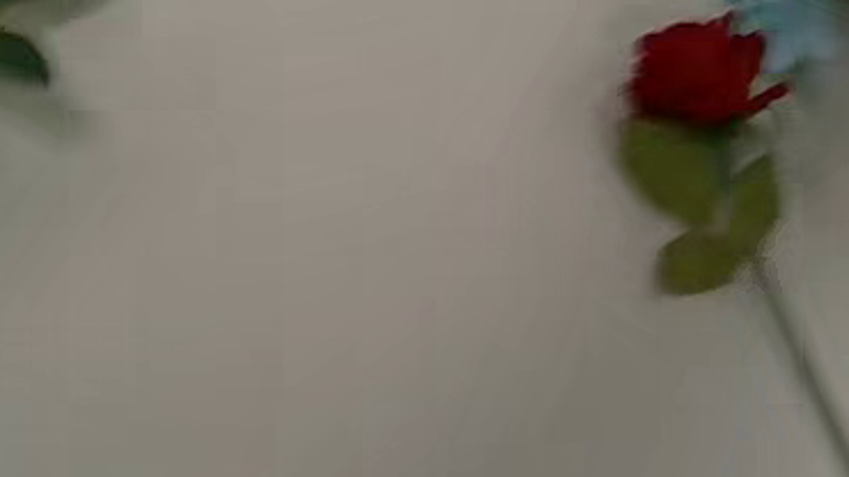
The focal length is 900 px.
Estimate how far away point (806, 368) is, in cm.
49.0
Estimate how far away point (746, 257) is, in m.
0.496
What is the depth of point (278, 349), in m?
0.381
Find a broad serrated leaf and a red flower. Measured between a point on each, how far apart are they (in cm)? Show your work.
Broad serrated leaf: pixel (680, 173), depth ≈ 51.1 cm
Red flower: pixel (712, 72), depth ≈ 48.8 cm
Difference across the image ≈ 5.8 cm
Depth difference = 51.1 - 48.8 = 2.3 cm
Total distance = √(difference across the image² + depth difference²) = √(5.8² + 2.3²) = 6.2 cm
